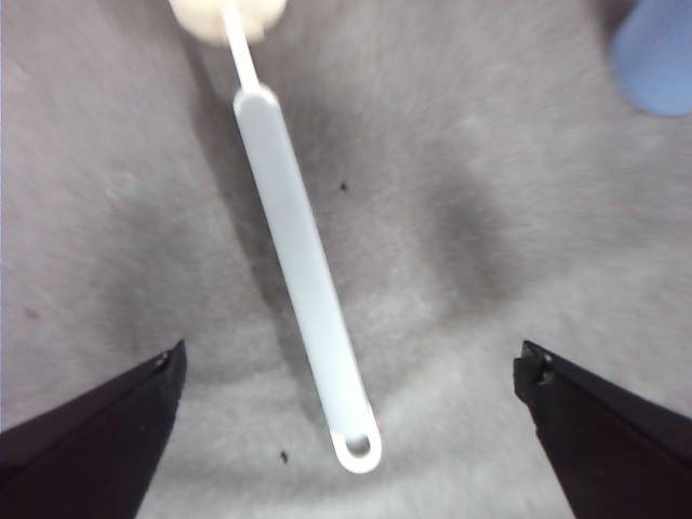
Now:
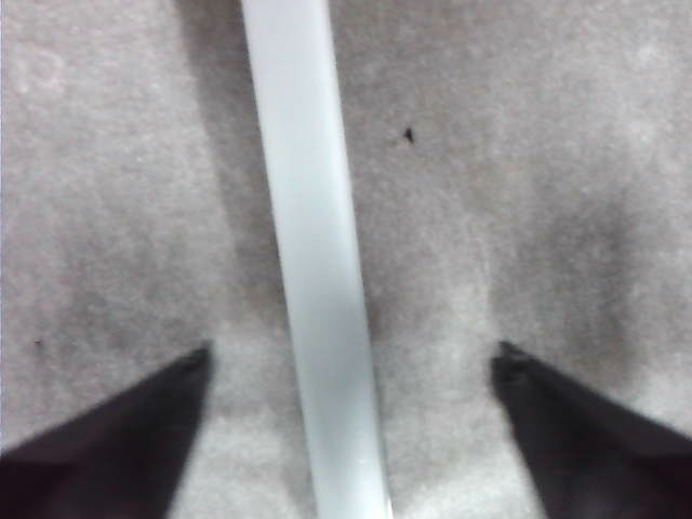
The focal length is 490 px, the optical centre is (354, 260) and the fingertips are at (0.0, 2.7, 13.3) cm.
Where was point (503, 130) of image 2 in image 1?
[397, 176]
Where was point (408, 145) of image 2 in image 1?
[344, 193]
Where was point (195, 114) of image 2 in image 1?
[216, 193]
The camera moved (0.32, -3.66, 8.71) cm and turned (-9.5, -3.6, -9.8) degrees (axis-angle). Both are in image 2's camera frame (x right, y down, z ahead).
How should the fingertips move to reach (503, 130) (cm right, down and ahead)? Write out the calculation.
Match in image 1: (397, 176)
Lens distortion: small
Corrected for the turn = (397, 176) rotated by (9.5, 3.6, 9.8) degrees = (452, 100)
Parallax in x = 452 − 503 = -51 px
Pixels from centre = 452 − 354 = 98 px
Depth = (focal length × move right − pixels from centre × move ahead) ÷ parallax = (490 × 0.32 − 98 × 8.71) ÷ (-51) = (156.8 − 853.58) ÷ (-51) = -696.78 ÷ (-51) = 13.7 cm
Right of the camera = (x − centre x) × depth ÷ focal length = (503 − 354) × 13.7 ÷ 490 = 4.2 cm
Down from the camera = (y − centre y) × depth ÷ focal length = (130 − 260) × 13.7 ÷ 490 = -3.6 cm
From the fingertips = (right, down, depth) − fingertips = (4.2, -3.6, 13.7) − (0.0, 2.7, 13.3) = (4.2, -6.3, 0.4) cm
Would closing now pinch that exact spot? no
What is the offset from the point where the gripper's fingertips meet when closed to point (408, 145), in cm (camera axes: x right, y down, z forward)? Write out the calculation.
Match in image 1: (344, 193)
Lens distortion: small
Corrected for the turn = (344, 193) rotated by (9.5, 3.6, 9.8) degrees = (394, 110)
Parallax in y = 110 − 145 = -35 px
Pixels from centre = 110 − 260 = -150 px
Depth = (focal length × move down − pixels from centre × move ahead) ÷ parallax = (490 × (-3.66) − (-150) × 8.71) ÷ (-35) = (-1793.4 − (-1306.5)) ÷ (-35) = -486.9 ÷ (-35) = 13.9 cm
Right of the camera = (x − centre x) × depth ÷ focal length = (408 − 354) × 13.9 ÷ 490 = 1.5 cm
Down from the camera = (y − centre y) × depth ÷ focal length = (145 − 260) × 13.9 ÷ 490 = -3.3 cm
From the fingertips = (right, down, depth) − fingertips = (1.5, -3.3, 13.9) − (0.0, 2.7, 13.3) = (1.5, -6.0, 0.6) cm
Would closing now pinch that exact spot? no
